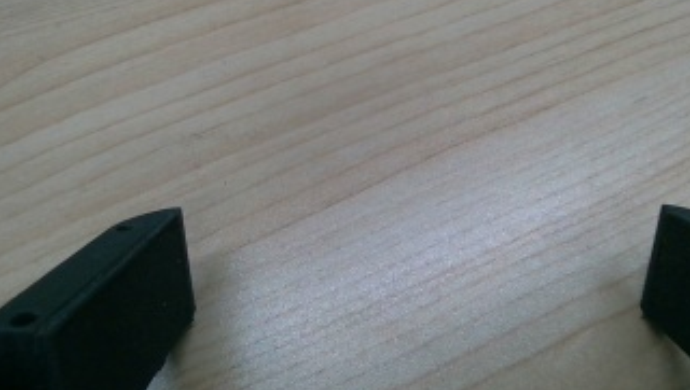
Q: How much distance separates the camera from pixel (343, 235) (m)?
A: 0.113 m
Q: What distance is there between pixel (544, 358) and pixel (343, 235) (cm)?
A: 5.2 cm
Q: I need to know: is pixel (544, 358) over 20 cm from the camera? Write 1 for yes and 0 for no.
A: 0
